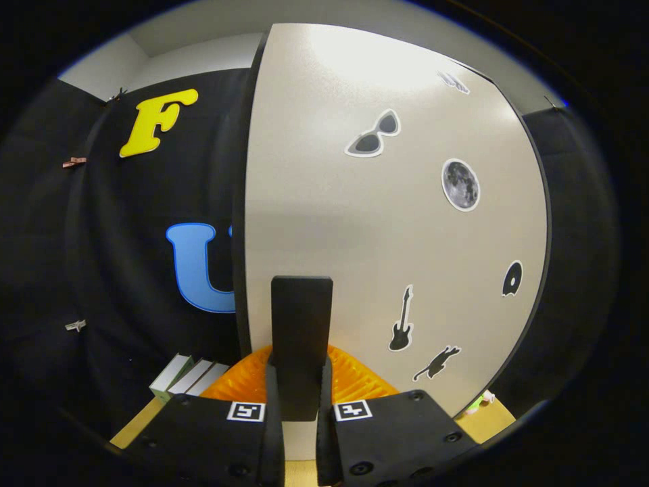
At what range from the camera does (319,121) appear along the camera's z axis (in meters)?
0.151

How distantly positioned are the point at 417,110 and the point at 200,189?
61.5cm

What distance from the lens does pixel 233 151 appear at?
1.944 ft

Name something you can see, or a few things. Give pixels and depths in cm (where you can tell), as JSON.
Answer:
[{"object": "pale cabinet door", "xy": [349, 224], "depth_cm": 15.9}, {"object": "black handle", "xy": [301, 325], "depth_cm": 11.8}, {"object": "wooden table", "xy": [136, 426]}]

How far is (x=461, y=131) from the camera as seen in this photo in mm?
169

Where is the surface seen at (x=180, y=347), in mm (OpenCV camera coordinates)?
(-467, 394, 540)

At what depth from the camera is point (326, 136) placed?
6.01 inches

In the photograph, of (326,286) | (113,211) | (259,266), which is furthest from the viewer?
(113,211)

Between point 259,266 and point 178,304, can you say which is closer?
point 259,266

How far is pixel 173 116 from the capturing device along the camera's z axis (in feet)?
1.757

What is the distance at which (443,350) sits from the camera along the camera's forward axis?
180 millimetres

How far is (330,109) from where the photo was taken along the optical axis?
151 mm

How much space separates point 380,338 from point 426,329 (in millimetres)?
47

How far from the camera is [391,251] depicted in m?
0.164

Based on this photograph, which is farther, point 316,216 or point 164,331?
point 164,331

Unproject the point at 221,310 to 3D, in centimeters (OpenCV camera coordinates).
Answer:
(-29.8, 22.4, 57.1)

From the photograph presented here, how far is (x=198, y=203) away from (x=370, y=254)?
59.1 centimetres

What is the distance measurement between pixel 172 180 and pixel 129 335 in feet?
2.139
